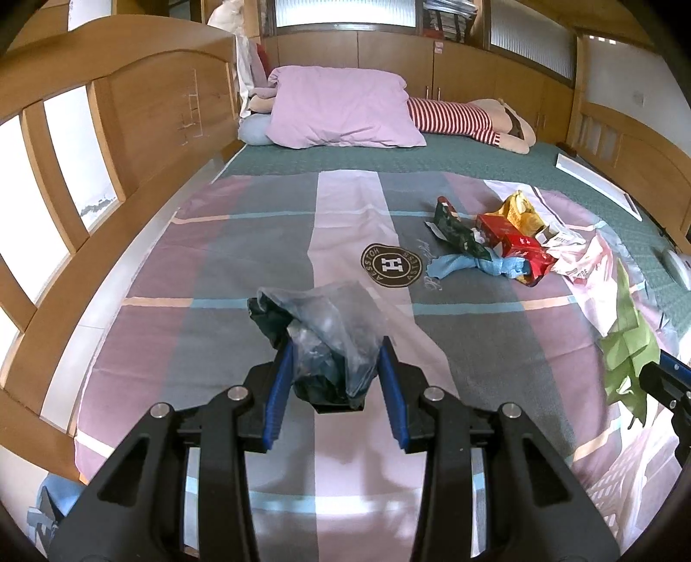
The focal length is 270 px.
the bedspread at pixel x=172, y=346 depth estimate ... 24.6 centimetres
